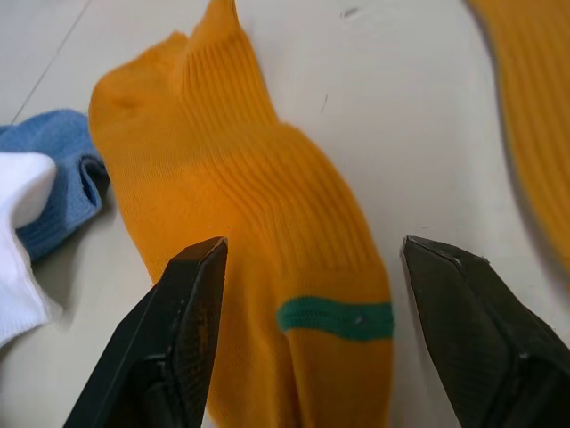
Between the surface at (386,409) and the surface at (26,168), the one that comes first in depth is the surface at (386,409).
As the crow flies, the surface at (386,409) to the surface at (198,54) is 14.0 cm.
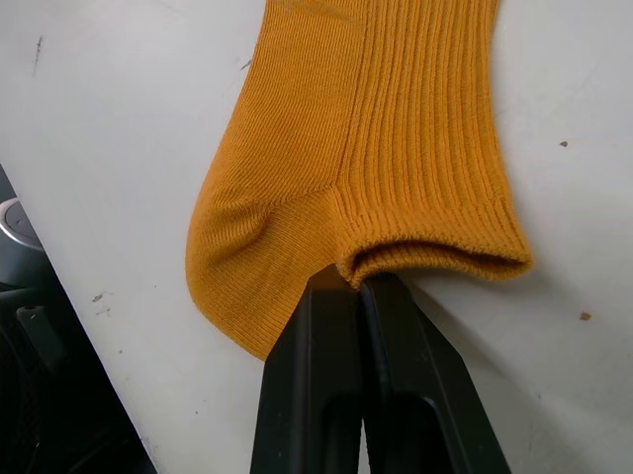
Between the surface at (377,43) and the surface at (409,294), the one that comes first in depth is the surface at (409,294).
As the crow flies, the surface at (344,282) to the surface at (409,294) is 1.3 cm.
